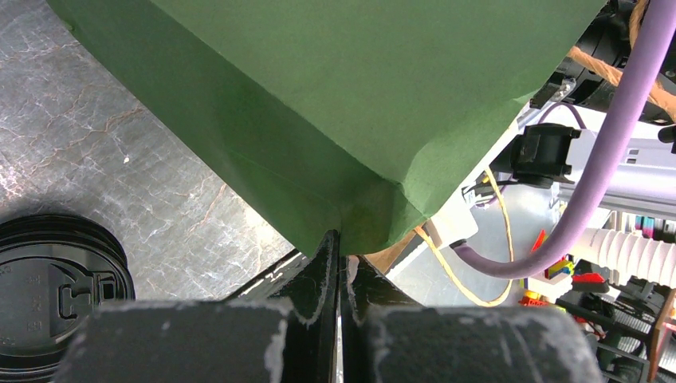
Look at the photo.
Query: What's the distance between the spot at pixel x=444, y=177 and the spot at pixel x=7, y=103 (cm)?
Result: About 28.4 cm.
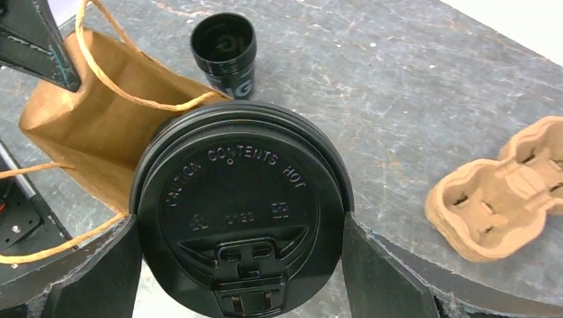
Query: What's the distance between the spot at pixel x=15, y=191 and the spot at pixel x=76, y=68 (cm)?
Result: About 33.4 cm.
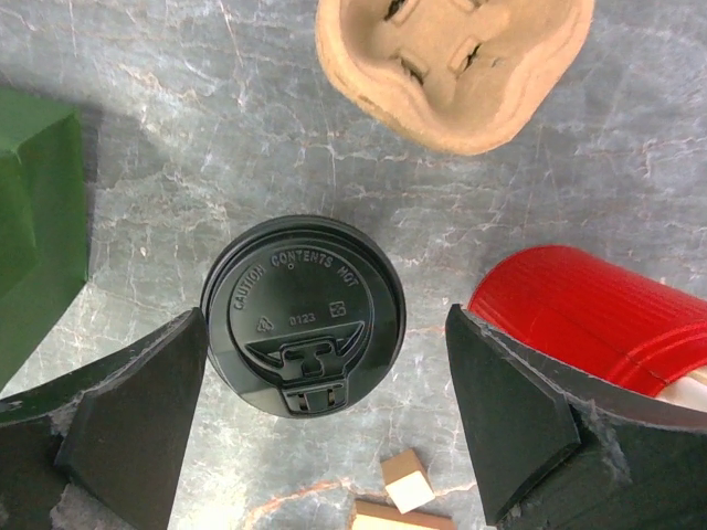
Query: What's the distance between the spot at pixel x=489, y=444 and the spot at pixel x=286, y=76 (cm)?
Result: About 22.7 cm.
